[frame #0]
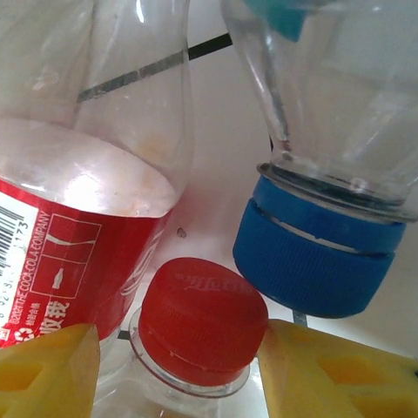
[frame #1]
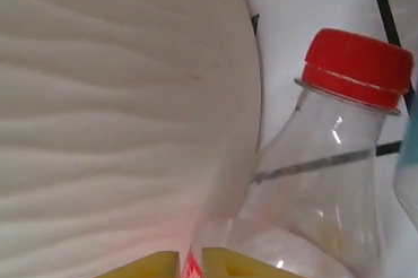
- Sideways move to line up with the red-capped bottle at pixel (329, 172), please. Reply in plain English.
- Should be 5.4 cm right.
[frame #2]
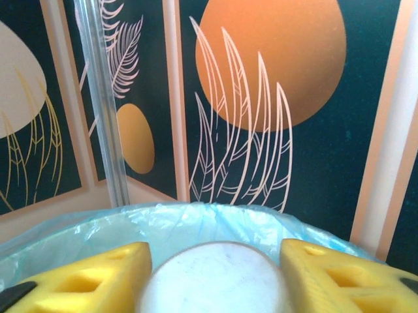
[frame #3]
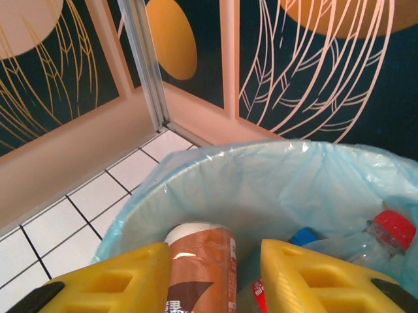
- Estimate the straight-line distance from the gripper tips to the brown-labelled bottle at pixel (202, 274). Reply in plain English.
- I estimate 9.0 cm.
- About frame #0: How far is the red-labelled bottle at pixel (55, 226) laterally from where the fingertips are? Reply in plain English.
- 2.6 cm left.
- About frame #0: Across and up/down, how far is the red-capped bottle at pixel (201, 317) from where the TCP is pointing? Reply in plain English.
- Jog 0.5 cm right and 1.6 cm up.
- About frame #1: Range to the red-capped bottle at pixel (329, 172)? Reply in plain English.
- I'd estimate 16.8 cm.
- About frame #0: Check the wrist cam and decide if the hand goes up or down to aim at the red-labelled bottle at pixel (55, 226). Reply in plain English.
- Shift up, then it points at the red-labelled bottle at pixel (55, 226).
